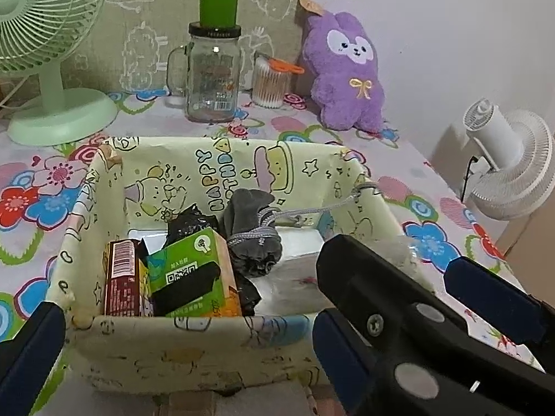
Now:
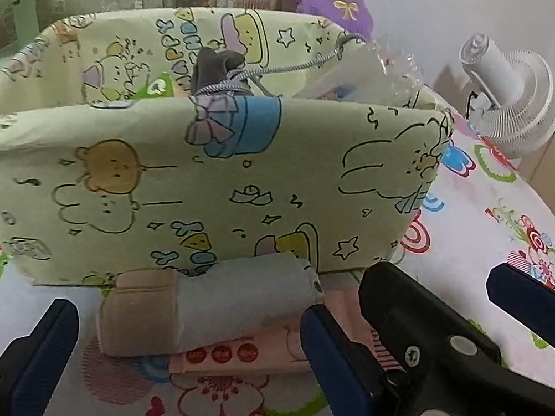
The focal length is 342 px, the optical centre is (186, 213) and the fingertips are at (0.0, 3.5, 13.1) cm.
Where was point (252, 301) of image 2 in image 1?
out of view
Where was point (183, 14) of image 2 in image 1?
[221, 145]
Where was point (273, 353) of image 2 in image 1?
out of view
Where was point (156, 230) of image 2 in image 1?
[205, 375]
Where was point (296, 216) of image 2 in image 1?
[305, 365]
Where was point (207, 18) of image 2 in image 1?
[242, 150]
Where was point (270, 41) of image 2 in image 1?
[296, 172]
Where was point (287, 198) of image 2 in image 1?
[301, 359]
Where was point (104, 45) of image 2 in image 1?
[146, 168]
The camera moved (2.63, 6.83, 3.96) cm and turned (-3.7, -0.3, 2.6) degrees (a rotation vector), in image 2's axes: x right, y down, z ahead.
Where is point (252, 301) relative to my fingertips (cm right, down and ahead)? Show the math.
Same point in image 1: out of view, so can't triangulate
Estimated depth: about 13.1 cm
Right of the camera = (x - centre x) * depth / focal length = (252 - 186) * 13.1 / 342 = 2.5 cm
Down from the camera = (y - centre y) * depth / focal length = (301 - 213) * 13.1 / 342 = 3.4 cm
From the fingertips = (right, down, depth) - fingertips = (2.5, 3.4, 13.1) - (0.0, 3.5, 13.1) = (2.5, -0.1, 0.0) cm
Between the fingers? maybe
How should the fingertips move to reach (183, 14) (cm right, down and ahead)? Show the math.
Same point in image 1: (221, 145)
Lens distortion: too large to triangulate
Estimated depth: about 20.3 cm
Right of the camera: about -0.2 cm
Down from the camera: about -13.4 cm
From the fingertips = (right, down, depth) - fingertips = (-0.2, -13.4, 20.3) - (0.0, 3.5, 13.1) = (-0.2, -16.9, 7.2) cm
Between the fingers? no
